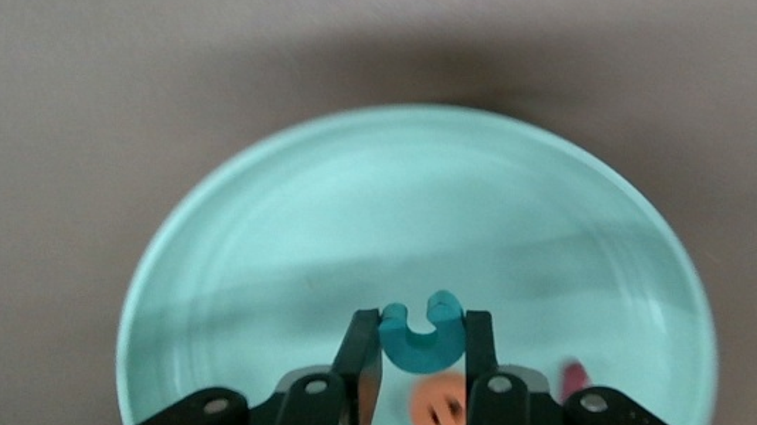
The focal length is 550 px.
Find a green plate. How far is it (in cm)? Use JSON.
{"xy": [373, 207], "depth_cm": 18.6}
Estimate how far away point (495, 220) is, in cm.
19.0
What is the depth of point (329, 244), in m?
0.190
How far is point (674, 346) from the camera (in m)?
0.192
